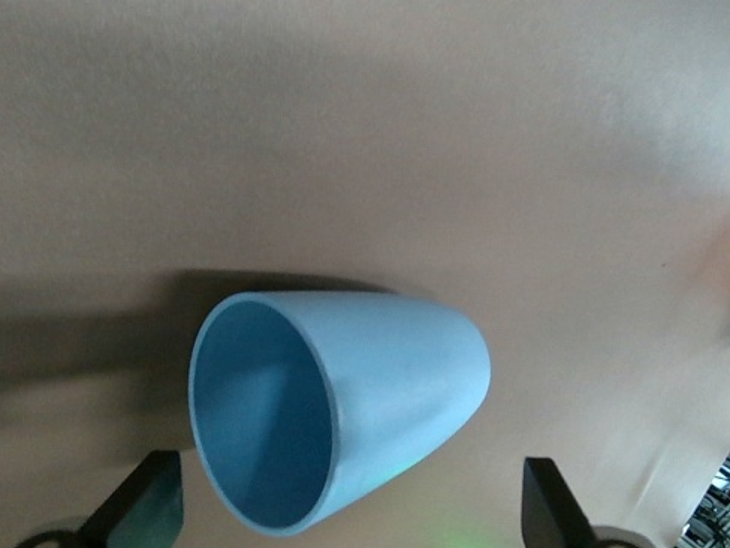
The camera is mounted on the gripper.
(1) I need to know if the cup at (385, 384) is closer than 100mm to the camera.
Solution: nope
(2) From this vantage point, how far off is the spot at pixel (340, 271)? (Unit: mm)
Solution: 239
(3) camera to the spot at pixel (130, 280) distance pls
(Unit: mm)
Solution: 183
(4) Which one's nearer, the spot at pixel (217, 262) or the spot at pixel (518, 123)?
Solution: spot at pixel (217, 262)
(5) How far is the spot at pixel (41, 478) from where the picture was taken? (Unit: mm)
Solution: 194
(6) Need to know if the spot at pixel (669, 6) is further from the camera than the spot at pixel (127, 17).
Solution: yep
